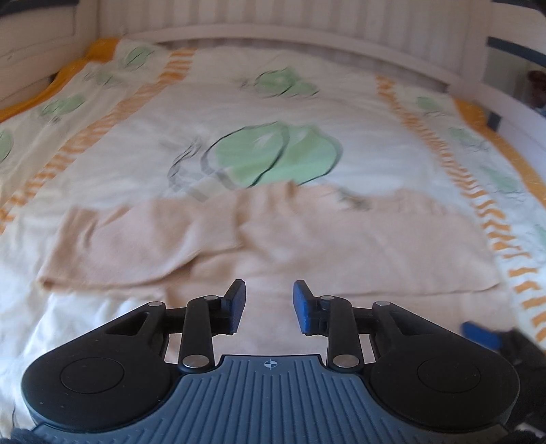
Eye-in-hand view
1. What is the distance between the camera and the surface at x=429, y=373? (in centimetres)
4.8 cm
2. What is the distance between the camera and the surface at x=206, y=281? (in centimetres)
21.9 cm
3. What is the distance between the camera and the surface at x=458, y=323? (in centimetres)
18.7 cm
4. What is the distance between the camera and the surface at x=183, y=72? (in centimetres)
78.9 cm
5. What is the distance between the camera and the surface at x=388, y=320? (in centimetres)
8.0 cm
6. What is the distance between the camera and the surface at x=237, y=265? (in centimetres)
23.6 cm
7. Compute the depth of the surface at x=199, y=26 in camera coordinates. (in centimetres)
81.2 cm
